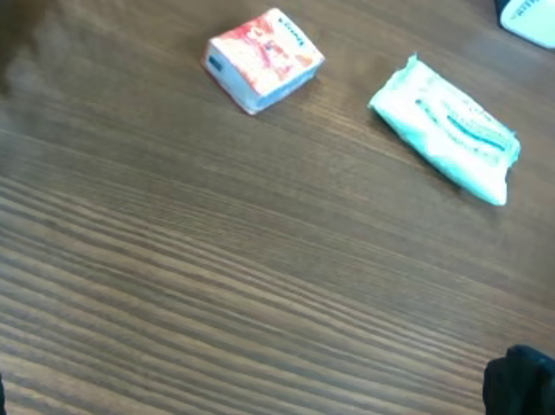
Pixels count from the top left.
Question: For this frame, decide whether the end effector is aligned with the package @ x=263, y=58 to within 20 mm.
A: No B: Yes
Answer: B

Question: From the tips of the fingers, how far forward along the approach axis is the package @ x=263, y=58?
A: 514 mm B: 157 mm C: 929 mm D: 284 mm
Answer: D

